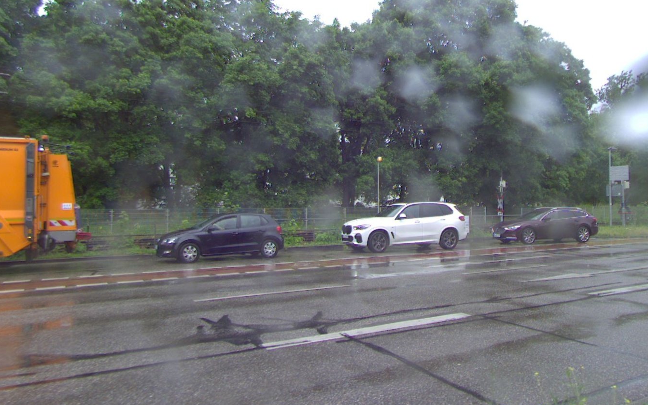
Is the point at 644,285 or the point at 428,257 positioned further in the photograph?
the point at 428,257

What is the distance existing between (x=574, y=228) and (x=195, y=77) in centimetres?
2158

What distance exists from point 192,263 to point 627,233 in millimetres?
21476

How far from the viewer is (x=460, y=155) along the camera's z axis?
115 feet

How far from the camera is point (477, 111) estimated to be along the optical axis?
3503 cm

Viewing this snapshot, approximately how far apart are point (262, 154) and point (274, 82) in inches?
177

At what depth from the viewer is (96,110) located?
28.8 metres

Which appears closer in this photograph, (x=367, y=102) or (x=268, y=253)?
(x=268, y=253)

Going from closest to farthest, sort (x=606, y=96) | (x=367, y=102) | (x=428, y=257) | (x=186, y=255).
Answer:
(x=186, y=255) < (x=428, y=257) < (x=367, y=102) < (x=606, y=96)

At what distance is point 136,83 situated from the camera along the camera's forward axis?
1023 inches

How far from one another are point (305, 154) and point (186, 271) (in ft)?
58.0

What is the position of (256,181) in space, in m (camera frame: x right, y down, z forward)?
(-4.37, -1.36, 31.31)

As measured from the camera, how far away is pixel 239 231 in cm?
1486

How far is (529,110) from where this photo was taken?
35387 mm

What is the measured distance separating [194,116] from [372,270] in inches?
641

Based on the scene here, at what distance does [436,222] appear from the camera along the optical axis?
1758 centimetres

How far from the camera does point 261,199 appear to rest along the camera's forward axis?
30485 mm

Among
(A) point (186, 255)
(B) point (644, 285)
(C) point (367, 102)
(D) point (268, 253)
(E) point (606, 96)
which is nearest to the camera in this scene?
(B) point (644, 285)

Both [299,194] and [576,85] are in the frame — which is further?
[576,85]

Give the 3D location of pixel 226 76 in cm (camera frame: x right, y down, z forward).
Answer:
(-547, -680, 2689)

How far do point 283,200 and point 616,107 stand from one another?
156ft

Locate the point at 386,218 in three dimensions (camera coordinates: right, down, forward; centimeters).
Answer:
(223, 56, 1688)

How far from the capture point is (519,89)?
33684 mm
